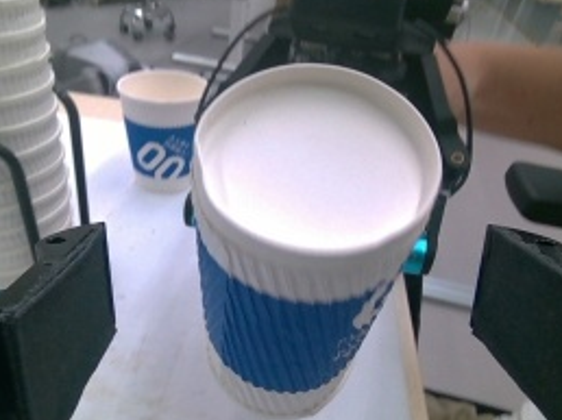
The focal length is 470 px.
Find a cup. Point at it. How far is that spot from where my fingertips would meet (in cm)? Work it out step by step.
Where the fingertips would meet: pixel (294, 271), depth ≈ 11.2 cm
Cup: pixel (160, 153), depth ≈ 40.9 cm
Ahead = object depth - fingertip depth = 40.9 - 11.2 = 29.7 cm
Right of the fingertips ≈ -8.8 cm
Down from the fingertips ≈ -8.5 cm
Distance = √(ahead² + right² + down²) = √(29.7² + (-8.8)² + (-8.5)²) = 32.1 cm
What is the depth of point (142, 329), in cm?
30.7
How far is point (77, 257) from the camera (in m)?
0.087
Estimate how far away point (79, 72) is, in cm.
188.6
